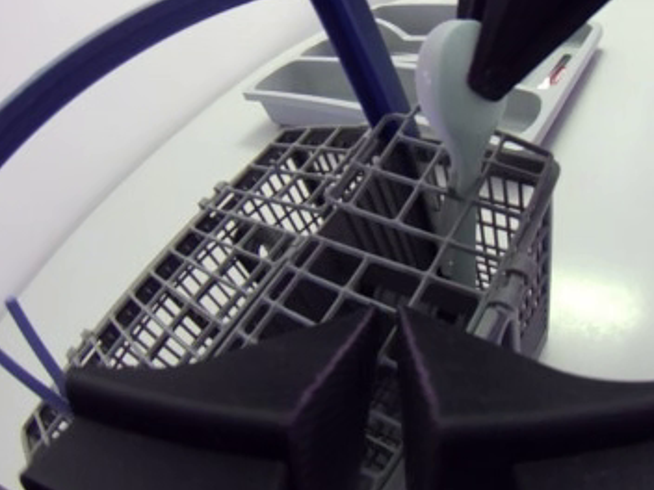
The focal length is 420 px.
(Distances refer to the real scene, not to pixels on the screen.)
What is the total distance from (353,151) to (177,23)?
3.65 inches

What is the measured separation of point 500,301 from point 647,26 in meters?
0.558

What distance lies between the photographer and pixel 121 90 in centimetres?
58.3

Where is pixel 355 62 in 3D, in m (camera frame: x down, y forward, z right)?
(-0.068, 0.146, 0.009)

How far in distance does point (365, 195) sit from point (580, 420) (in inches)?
4.90

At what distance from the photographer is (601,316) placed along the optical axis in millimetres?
201

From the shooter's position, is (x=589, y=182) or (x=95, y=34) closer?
(x=95, y=34)

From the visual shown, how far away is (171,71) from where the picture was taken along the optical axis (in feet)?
2.089

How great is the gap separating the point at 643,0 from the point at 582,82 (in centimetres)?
33.2

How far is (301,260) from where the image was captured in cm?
14.8

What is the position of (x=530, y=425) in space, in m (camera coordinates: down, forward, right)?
(0.020, 0.038, 0.020)

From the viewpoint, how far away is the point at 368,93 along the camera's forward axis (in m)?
0.157

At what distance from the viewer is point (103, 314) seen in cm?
39.1

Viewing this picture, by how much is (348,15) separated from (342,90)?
0.373 meters

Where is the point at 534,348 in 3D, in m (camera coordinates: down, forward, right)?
(0.054, 0.187, 0.101)

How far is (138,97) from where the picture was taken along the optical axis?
1.993ft

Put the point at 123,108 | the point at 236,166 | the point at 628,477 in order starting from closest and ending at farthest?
the point at 628,477 → the point at 236,166 → the point at 123,108

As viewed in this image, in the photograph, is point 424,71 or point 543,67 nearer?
point 424,71

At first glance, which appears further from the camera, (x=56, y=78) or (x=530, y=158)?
(x=530, y=158)

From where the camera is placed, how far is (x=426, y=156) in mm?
159

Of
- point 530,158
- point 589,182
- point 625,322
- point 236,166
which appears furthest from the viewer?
point 236,166

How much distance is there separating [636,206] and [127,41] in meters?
0.304

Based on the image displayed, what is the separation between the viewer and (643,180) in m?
0.246
